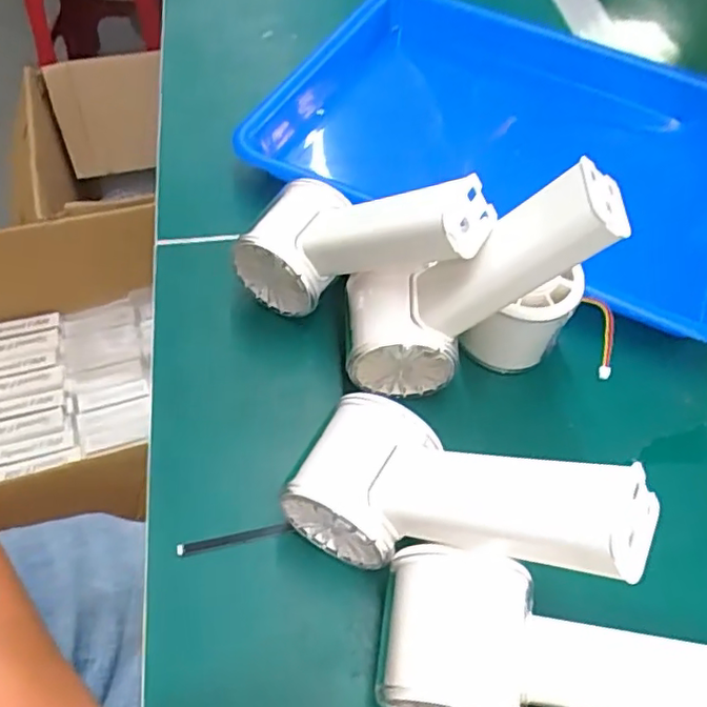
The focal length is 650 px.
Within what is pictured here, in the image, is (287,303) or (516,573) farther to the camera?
(287,303)

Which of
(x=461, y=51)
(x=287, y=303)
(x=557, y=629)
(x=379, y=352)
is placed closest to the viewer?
(x=557, y=629)

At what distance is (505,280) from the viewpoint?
0.29 m

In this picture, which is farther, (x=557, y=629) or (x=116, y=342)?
(x=116, y=342)

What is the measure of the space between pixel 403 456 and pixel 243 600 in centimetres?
10.1

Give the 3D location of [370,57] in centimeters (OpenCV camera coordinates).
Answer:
(1.4, -23.3, 51.5)

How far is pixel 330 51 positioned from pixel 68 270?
1.734 ft

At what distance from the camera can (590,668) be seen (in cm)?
25.6

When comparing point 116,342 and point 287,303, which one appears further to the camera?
point 116,342

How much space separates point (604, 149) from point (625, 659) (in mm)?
393

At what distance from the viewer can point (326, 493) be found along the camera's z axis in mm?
273

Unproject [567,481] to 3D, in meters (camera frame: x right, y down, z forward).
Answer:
(0.073, 0.043, 0.222)

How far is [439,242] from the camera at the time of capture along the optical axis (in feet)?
0.92

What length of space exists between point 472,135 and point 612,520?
1.311ft

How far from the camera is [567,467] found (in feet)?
0.75

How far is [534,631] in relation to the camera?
0.849ft

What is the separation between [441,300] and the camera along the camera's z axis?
1.012 feet

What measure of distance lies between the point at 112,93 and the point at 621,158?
31.20 inches

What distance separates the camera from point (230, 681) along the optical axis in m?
0.28

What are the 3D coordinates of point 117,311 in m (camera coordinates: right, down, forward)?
(-0.344, -0.060, 0.953)

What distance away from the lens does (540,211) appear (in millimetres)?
278

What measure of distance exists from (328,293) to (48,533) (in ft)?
0.88

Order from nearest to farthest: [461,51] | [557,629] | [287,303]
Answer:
[557,629] → [287,303] → [461,51]
